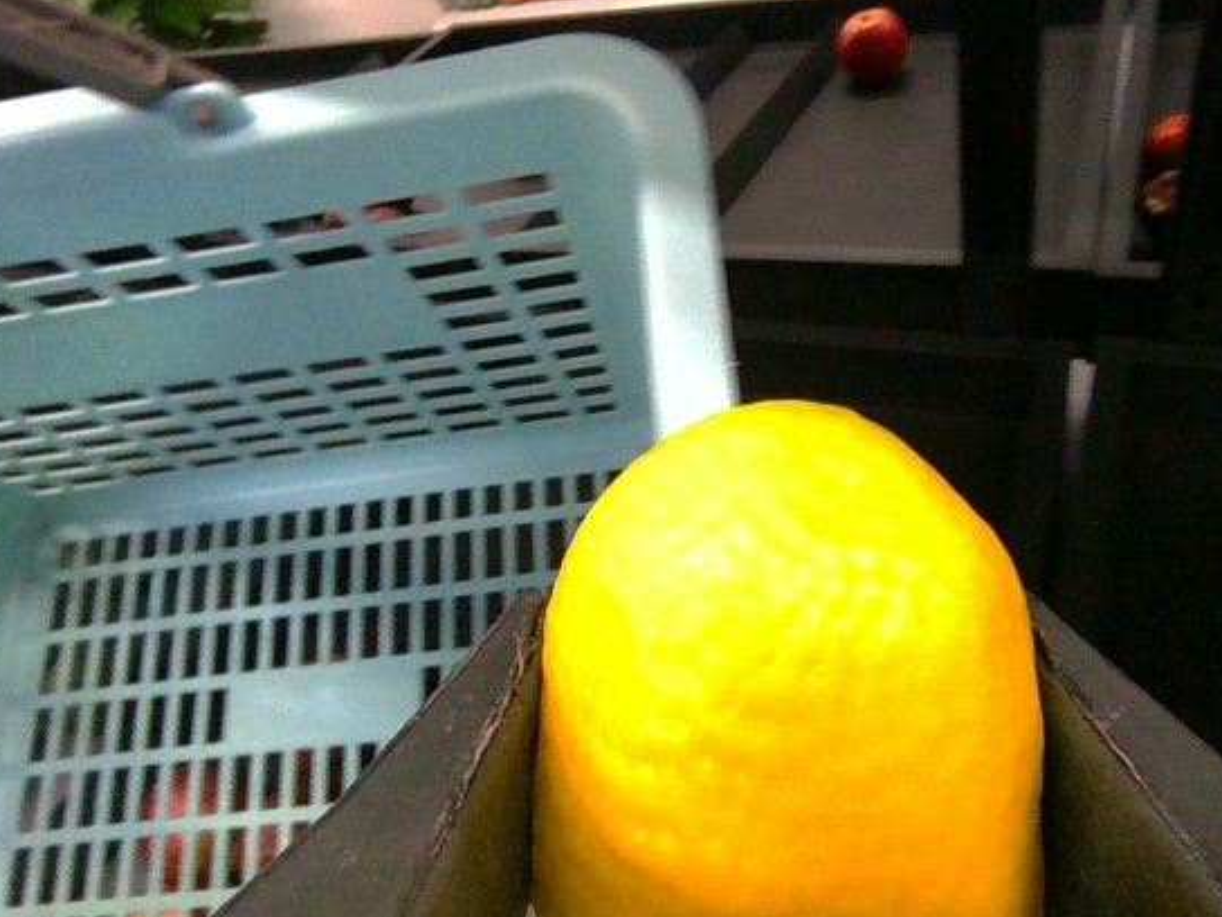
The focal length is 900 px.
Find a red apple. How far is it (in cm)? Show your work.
Pixel: (872, 41)
Edges: (856, 12), (893, 86)
Apparent size = √((893 - 856)² + (86 - 12)²) = 83 px
Actual size ≈ 11.6 cm
Depth = focal length × actual size / apparent size = 900 × 11.6 / 83 = 125.8 cm
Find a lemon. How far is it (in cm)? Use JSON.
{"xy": [787, 614], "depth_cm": 7.2}
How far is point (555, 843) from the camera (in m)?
0.079
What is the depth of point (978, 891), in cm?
7.2
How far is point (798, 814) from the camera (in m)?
0.069
